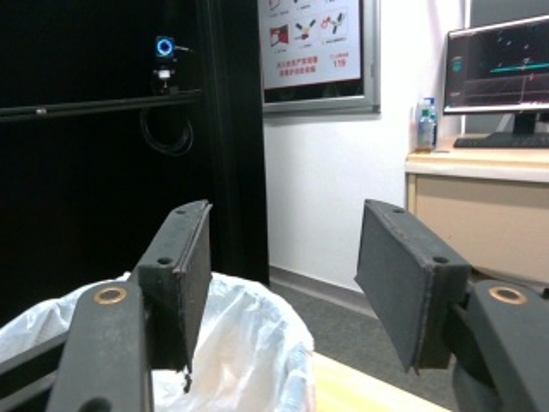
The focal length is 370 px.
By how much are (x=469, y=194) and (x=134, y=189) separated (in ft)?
4.165

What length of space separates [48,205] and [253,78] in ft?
2.960

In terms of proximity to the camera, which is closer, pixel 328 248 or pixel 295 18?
pixel 295 18

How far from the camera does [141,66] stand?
1394 millimetres

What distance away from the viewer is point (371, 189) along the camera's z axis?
160.8 centimetres

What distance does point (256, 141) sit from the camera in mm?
1593

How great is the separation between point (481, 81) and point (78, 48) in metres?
1.578

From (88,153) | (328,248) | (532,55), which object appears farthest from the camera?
(328,248)

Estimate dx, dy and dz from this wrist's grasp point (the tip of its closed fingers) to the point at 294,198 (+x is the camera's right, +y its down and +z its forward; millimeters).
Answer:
(94, -47, 1765)

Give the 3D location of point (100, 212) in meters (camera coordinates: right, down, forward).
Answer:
(-0.655, 0.023, 1.362)

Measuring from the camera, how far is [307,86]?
1.632 meters

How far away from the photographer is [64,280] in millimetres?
1292

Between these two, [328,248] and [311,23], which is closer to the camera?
[311,23]

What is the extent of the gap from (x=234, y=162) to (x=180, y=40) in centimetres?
54.5

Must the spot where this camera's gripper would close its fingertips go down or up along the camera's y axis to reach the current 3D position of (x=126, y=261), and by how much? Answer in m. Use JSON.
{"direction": "down", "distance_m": 0.217}

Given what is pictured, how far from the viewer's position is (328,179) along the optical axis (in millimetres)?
1723

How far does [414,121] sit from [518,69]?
0.472 meters

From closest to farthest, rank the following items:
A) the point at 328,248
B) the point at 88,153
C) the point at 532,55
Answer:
the point at 88,153 → the point at 532,55 → the point at 328,248

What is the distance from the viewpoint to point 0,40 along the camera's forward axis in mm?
1042

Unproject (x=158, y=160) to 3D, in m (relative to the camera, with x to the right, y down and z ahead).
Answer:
(-0.484, -0.190, 1.528)

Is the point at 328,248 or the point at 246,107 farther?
the point at 328,248

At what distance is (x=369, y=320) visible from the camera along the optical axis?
5.690 feet

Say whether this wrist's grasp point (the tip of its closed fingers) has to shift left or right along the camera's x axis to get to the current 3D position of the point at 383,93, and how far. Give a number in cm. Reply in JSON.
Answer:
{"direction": "right", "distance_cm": 41.5}

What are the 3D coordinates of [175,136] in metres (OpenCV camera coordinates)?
(-0.428, -0.301, 1.593)

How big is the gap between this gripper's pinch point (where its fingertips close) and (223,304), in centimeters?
21.4

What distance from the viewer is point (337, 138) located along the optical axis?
5.360 ft

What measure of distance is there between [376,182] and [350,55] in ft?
1.705
